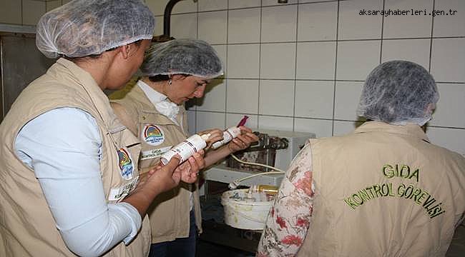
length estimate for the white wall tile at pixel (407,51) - 0.17 metres
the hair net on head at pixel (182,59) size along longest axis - 0.27 metres
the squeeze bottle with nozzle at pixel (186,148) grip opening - 0.05 metres
